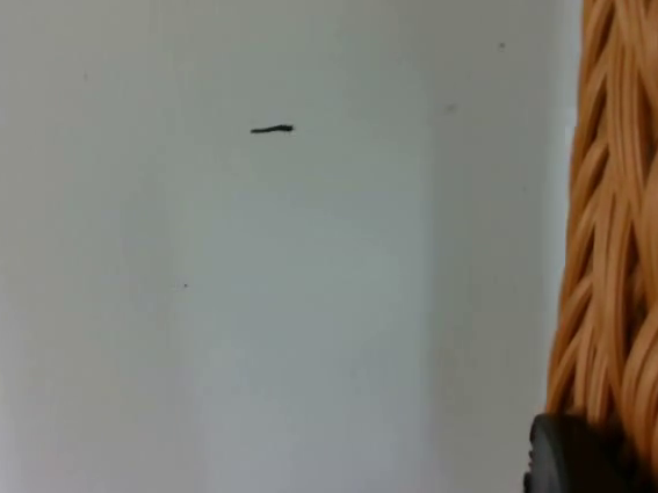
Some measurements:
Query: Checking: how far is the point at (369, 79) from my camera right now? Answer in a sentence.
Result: The camera sees the point at (369, 79) at a depth of 238 millimetres.
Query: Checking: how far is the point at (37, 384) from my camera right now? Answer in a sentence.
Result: The camera sees the point at (37, 384) at a depth of 215 millimetres.
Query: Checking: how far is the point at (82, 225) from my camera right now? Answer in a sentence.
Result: The camera sees the point at (82, 225) at a depth of 211 millimetres.
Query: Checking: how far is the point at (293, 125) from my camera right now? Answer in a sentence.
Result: The camera sees the point at (293, 125) at a depth of 231 millimetres.
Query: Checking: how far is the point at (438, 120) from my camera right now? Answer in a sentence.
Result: The camera sees the point at (438, 120) at a depth of 253 millimetres.
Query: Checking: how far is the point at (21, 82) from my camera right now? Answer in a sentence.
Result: The camera sees the point at (21, 82) at a depth of 197 millimetres.
